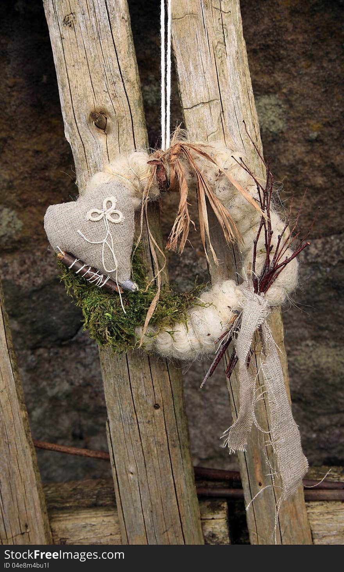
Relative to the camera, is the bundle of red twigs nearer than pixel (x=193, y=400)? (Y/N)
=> Y.
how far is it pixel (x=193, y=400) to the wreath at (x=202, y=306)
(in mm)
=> 356 millimeters.
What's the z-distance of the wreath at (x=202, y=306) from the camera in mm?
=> 771 millimeters.
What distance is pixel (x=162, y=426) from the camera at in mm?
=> 855 millimeters.
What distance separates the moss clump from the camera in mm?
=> 767 millimeters.
